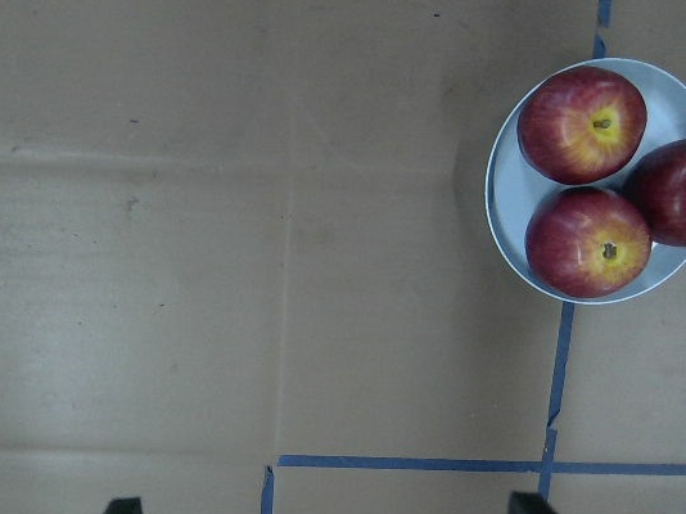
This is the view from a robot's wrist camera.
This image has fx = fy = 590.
Question: The apple at (581,124) vs the plate, which is nearer the lens?
Answer: apple

